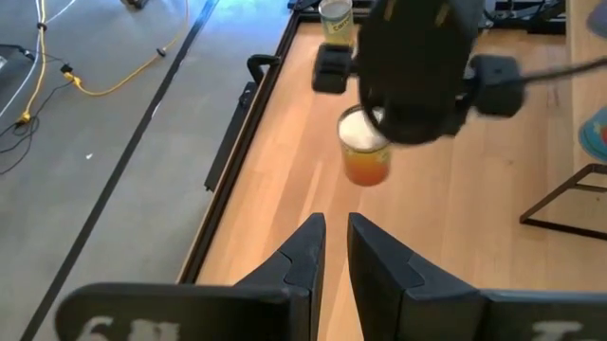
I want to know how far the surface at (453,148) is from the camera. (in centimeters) The surface at (453,148) sits about 54.1 centimeters away.
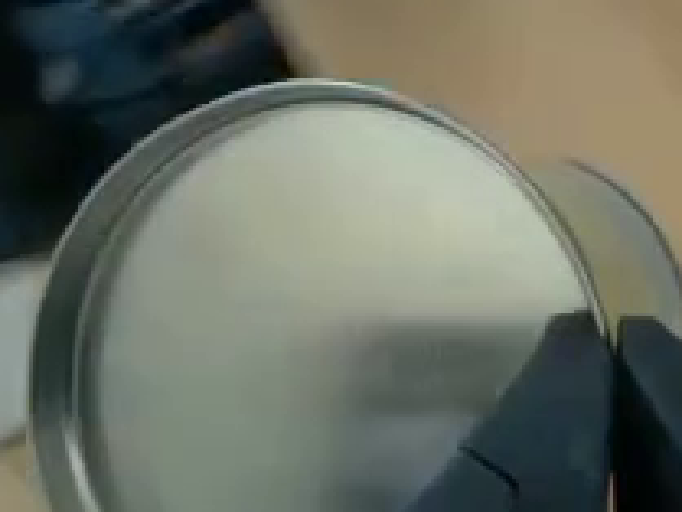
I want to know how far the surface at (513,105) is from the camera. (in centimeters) The surface at (513,105) sits about 31.2 centimeters away.
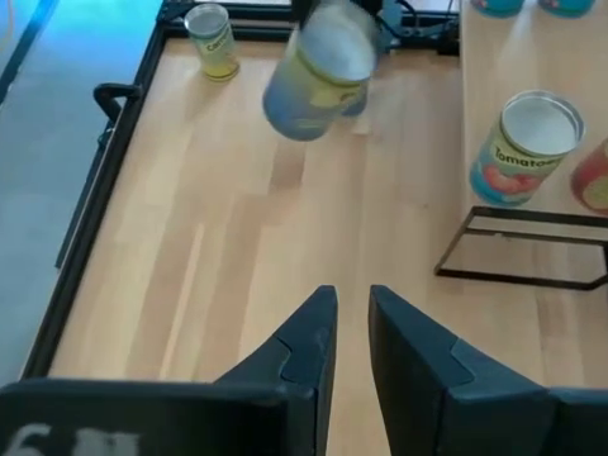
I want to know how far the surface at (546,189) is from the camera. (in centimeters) The surface at (546,189) sits about 42.6 centimeters away.
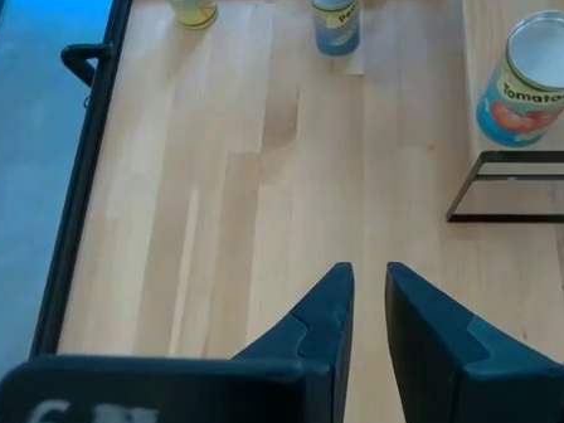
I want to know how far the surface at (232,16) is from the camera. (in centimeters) The surface at (232,16) sits about 65.8 centimeters away.
